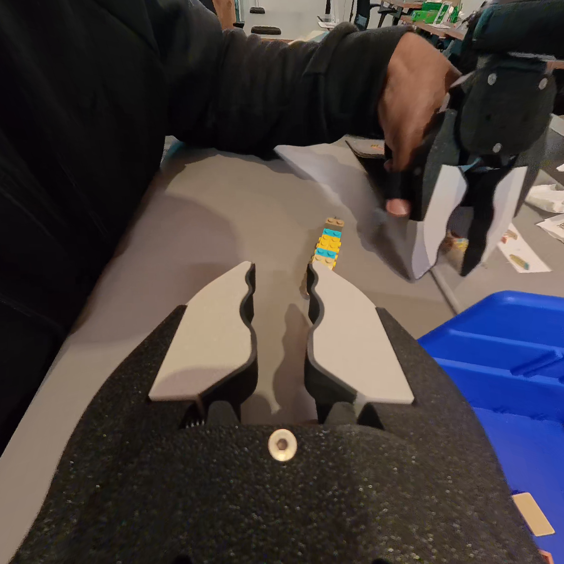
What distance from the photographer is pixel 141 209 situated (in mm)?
270

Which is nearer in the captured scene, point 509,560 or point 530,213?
point 509,560

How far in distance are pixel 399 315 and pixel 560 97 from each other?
286.6 cm

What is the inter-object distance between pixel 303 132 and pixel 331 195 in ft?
0.27

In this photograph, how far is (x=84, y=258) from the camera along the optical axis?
191 mm

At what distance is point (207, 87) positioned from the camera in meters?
0.29

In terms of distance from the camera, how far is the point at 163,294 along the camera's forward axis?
0.668 ft

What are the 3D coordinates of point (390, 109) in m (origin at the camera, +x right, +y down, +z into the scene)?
(0.092, -0.147, 0.202)

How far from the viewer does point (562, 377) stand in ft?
0.39

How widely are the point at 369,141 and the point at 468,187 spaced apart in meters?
0.24

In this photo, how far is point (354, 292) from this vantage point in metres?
0.10

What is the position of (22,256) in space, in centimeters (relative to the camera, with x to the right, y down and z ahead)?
(-15.6, -1.5, 14.2)

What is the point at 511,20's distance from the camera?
133 millimetres

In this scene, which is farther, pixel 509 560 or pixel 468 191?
pixel 468 191

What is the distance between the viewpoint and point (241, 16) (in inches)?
150.58

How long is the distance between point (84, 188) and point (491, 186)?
32.0 centimetres

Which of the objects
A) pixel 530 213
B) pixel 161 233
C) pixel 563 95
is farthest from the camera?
pixel 563 95

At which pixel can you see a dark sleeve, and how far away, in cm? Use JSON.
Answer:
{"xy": [244, 76], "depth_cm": 27.3}
